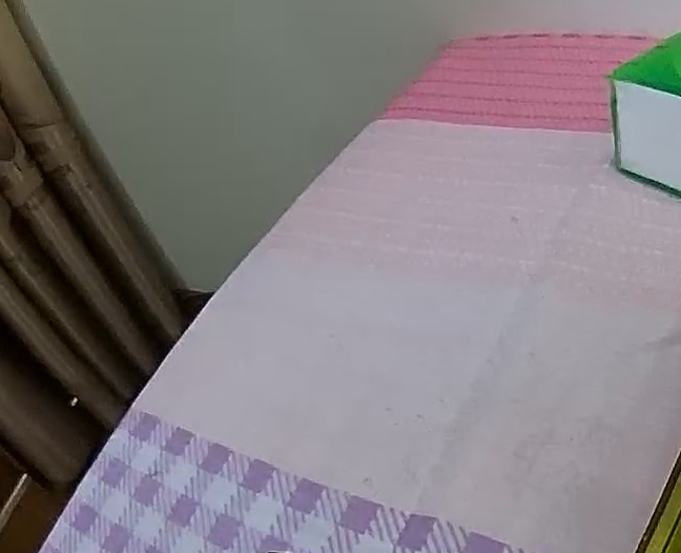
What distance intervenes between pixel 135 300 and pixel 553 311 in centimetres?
95.2

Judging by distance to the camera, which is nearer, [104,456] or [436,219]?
[104,456]

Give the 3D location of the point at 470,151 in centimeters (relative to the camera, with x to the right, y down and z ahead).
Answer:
(7.4, -7.5, 37.5)

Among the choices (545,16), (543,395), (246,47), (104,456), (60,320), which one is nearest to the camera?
(543,395)

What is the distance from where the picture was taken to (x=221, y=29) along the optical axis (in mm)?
683

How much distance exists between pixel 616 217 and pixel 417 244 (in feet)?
0.33

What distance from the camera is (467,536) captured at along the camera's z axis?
199mm

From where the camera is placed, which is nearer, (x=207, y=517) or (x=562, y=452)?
(x=562, y=452)

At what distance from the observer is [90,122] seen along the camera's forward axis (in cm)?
95.8

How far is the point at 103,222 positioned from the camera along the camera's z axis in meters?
1.01

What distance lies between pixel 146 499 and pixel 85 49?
0.76 meters

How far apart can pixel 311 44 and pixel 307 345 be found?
0.43 meters

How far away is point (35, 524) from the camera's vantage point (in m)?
1.07

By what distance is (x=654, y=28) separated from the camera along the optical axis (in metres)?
0.43

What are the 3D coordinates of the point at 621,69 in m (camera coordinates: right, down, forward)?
(0.127, -0.104, 0.281)

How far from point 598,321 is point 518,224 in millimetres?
78

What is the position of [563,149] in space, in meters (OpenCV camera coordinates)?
(0.122, -0.074, 0.347)

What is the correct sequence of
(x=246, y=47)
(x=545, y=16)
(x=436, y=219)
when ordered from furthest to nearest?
(x=246, y=47) > (x=545, y=16) > (x=436, y=219)

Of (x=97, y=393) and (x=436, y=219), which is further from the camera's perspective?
(x=97, y=393)

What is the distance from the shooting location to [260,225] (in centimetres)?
91.4

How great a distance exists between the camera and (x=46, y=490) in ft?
3.63

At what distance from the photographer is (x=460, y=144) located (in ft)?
1.26

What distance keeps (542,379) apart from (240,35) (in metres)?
0.57
